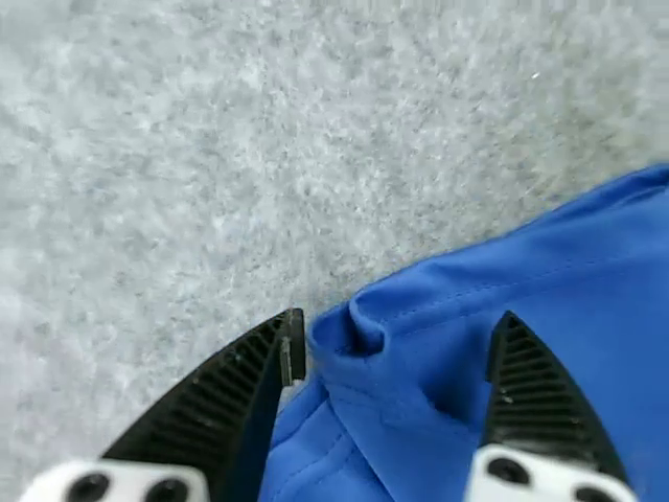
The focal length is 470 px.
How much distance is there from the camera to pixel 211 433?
8.8cm

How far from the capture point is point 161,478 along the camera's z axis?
0.240 feet

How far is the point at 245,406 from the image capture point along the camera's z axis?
0.096 m

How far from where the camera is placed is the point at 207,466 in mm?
81

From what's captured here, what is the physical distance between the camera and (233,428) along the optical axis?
89 millimetres
